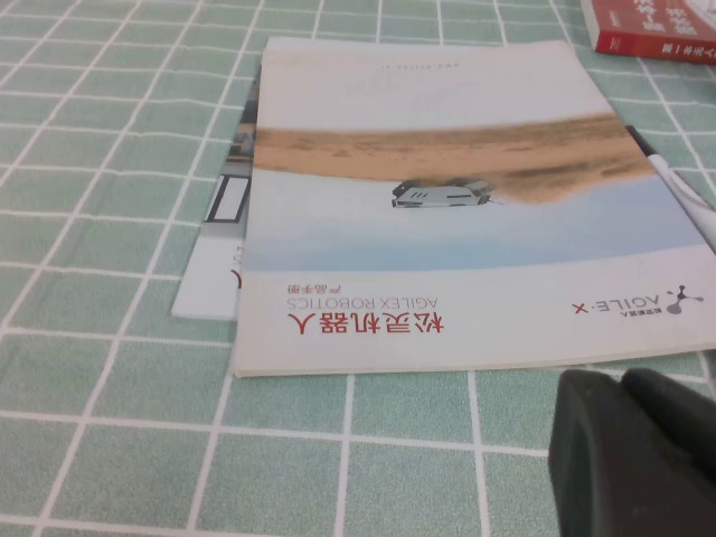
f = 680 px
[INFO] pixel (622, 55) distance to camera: 500 millimetres
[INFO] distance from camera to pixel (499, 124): 422 millimetres
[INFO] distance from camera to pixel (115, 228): 359 millimetres
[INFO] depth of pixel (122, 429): 265 millimetres
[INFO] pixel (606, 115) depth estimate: 427 millimetres
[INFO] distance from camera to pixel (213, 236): 348 millimetres
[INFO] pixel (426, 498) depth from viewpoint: 238 millimetres
